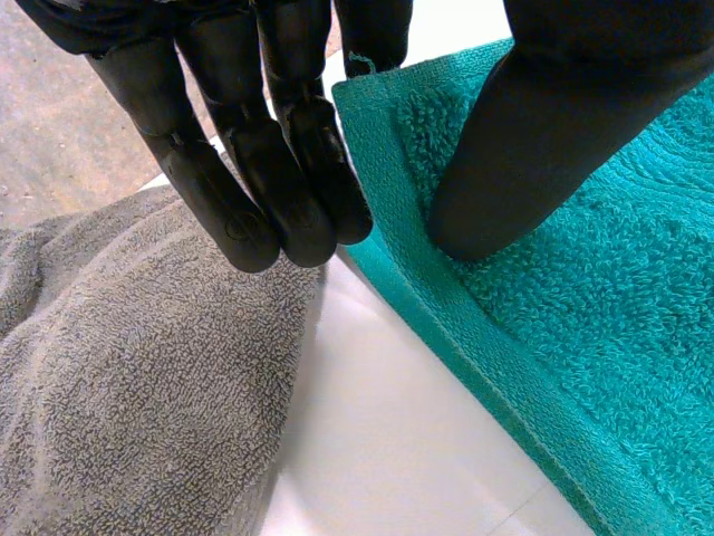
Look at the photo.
Of the two, point column 23, row 303 and point column 253, row 479, the one nearest the camera is point column 253, row 479.
Point column 23, row 303 lies at a distance from point column 83, row 509 of about 195 millimetres.
Seen from the camera, point column 445, row 399 lies at a depth of 187 millimetres.
Measured point to point, point column 218, row 412 and point column 253, row 479 are 34 millimetres apart.
Point column 373, row 499 has a depth from the camera of 170 millimetres.
The straight-line distance between point column 233, row 334 and point column 373, row 499 is 98 millimetres.
The distance between the lens and point column 218, row 412 is 195 millimetres.
The z-distance from the camera to point column 233, row 334 is 213 millimetres.
